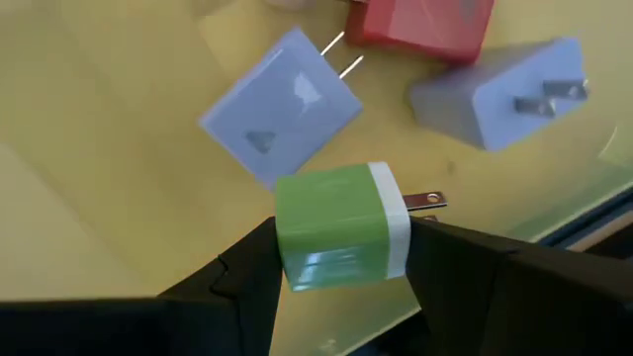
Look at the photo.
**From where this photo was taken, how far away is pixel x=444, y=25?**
5.3 inches.

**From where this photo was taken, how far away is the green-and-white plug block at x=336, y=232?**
3.6 inches.

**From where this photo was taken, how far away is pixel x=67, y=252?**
6.3 inches.

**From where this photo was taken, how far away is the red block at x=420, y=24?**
5.2 inches.

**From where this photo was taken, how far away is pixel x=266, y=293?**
3.1 inches.

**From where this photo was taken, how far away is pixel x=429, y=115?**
6.1 inches.

